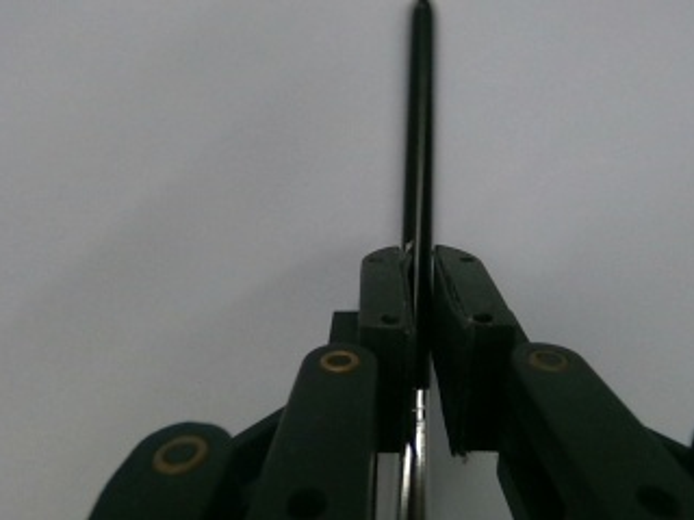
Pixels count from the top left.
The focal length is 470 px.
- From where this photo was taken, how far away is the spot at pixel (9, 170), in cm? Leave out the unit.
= 12.7
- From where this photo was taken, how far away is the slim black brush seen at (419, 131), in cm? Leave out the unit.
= 12.1
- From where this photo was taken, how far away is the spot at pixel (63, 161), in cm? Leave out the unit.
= 12.7
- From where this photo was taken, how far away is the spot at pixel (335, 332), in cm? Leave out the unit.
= 8.4
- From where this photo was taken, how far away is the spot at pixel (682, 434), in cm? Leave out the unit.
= 10.2
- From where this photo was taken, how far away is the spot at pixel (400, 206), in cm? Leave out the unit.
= 11.9
